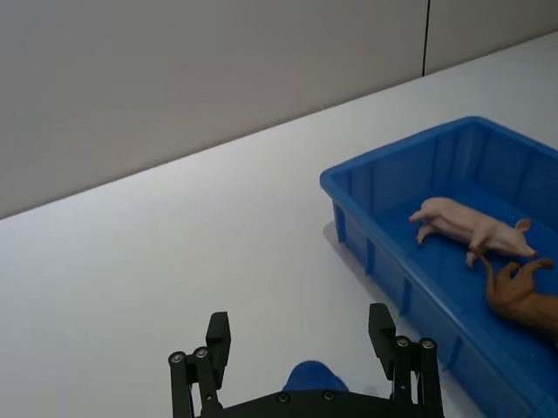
camera-to-pig @ (462, 225) distance	282 mm.
distance camera to the spot at pixel (10, 301)	317 mm.
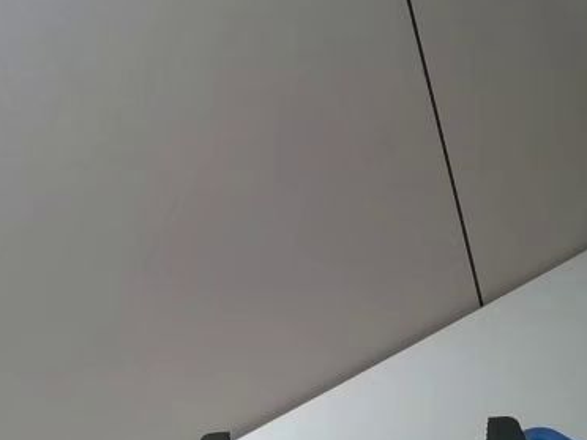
camera-to-spot at pixel (488, 365) distance	537 mm.
distance camera to the spot at pixel (385, 33)	561 mm.
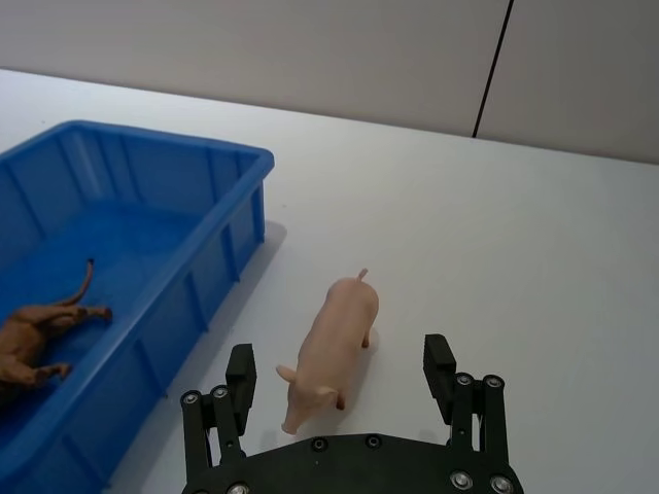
camera-to-spot at pixel (276, 414) distance	220 mm.
distance camera to the pig @ (332, 345)	198 mm.
